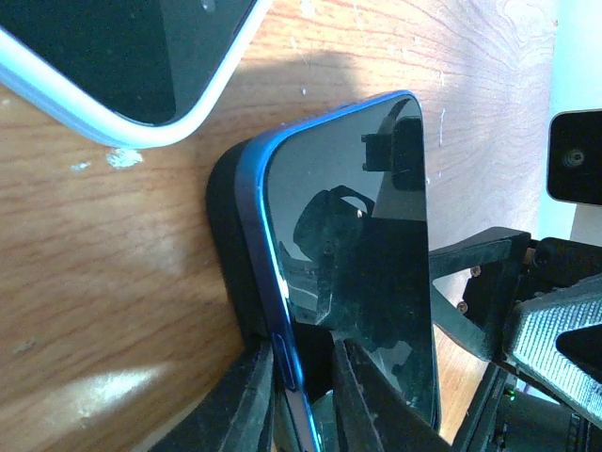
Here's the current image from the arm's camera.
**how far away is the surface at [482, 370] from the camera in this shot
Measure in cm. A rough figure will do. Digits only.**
35

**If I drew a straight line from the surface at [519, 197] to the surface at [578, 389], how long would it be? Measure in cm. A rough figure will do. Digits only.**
34

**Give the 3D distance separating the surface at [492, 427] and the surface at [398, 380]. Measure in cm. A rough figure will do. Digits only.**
32

